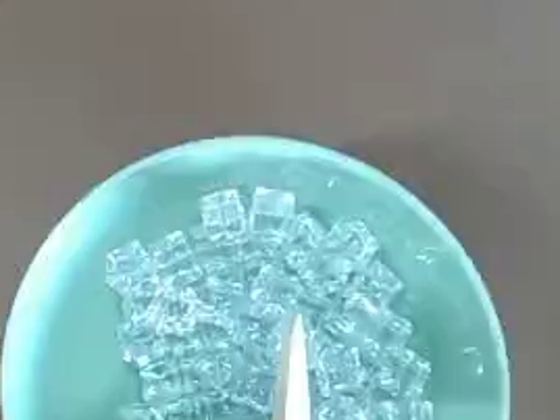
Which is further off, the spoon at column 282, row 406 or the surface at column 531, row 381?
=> the surface at column 531, row 381
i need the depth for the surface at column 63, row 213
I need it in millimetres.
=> 421 mm
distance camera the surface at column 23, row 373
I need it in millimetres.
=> 323 mm
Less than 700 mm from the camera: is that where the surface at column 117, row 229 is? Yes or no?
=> yes
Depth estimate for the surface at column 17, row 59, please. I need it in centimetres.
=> 42.6 cm
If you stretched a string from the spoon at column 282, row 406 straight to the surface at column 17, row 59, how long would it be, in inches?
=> 11.7 in
